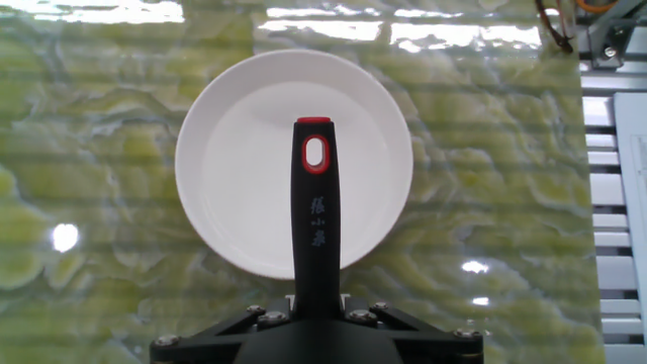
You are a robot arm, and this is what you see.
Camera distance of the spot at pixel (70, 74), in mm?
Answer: approximately 443 millimetres
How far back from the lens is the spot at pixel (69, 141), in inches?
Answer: approximately 16.9 inches
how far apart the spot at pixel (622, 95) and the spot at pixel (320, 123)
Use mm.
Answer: approximately 438 millimetres
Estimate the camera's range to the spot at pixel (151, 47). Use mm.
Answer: approximately 452 millimetres
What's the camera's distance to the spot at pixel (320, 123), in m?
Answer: approximately 0.150 metres
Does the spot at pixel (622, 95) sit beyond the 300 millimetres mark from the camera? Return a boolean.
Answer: true
